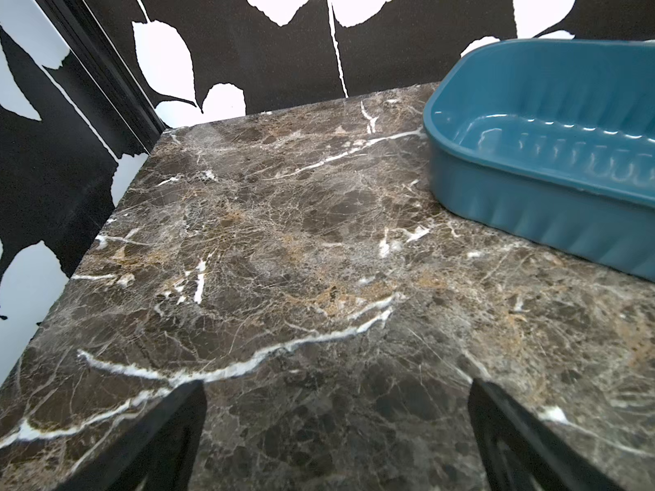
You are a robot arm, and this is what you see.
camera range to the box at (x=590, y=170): 21.7 cm
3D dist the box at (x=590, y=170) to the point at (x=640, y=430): 18.1 cm
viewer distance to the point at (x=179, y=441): 8.6 cm
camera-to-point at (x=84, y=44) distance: 33.3 cm
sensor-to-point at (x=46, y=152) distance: 29.3 cm
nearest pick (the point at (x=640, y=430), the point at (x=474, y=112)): The point at (x=640, y=430)
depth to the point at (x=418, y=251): 20.4 cm
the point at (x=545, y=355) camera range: 14.9 cm
